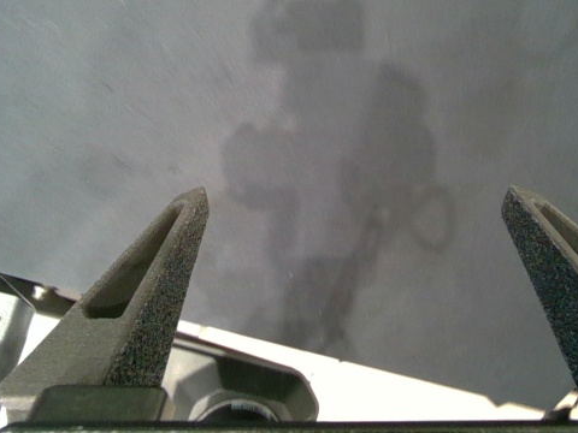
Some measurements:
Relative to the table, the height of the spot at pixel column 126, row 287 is 165 mm.
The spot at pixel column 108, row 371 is 188 mm above the table.
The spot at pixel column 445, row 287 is 0 mm above the table.
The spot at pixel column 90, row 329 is 179 mm above the table.
